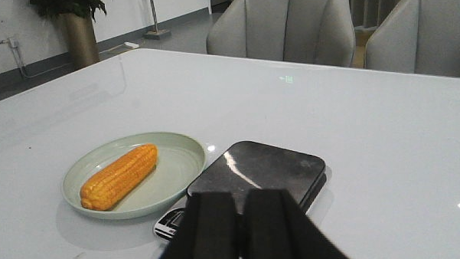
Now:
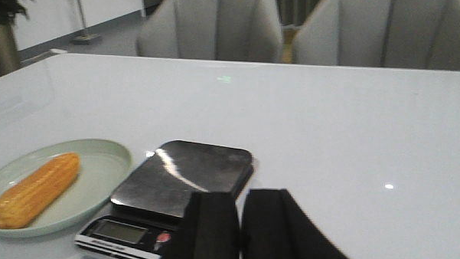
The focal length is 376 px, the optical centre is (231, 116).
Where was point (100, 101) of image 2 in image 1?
[173, 97]
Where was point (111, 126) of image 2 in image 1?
[183, 121]
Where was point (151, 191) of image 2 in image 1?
[225, 189]
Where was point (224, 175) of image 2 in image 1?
[296, 179]
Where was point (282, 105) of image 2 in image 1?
[353, 111]
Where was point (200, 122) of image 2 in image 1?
[268, 124]
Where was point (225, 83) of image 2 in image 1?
[294, 86]
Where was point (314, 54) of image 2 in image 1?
[387, 60]
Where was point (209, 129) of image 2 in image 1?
[278, 131]
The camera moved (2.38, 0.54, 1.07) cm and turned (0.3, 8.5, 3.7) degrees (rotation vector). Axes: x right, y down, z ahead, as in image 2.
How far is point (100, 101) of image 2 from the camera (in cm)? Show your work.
Match in image 1: (173, 97)
Lens distortion: small
Corrected for the turn = (173, 97) rotated by (-0.3, -8.5, -3.7) degrees = (113, 104)
Parallax in x = 113 - 100 = 13 px
Pixels from centre = 113 - 231 = -118 px
Depth = (focal length · move right - pixels from centre · move ahead) / parallax = (376 · 2.38 - (-118) · 1.07) / 13 = (894.88 - (-126.26)) / 13 = 1021.14 / 13 = 78.5 cm
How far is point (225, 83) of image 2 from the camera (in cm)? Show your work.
Match in image 1: (294, 86)
Lens distortion: small
Corrected for the turn = (294, 86) rotated by (-0.3, -8.5, -3.7) degrees = (236, 86)
Parallax in x = 236 - 225 = 11 px
Pixels from centre = 236 - 231 = 5 px
Depth = (focal length · move right - pixels from centre · move ahead) / parallax = (376 · 2.38 - 5 · 1.07) / 11 = (894.88 - 5.35) / 11 = 889.53 / 11 = 80.9 cm
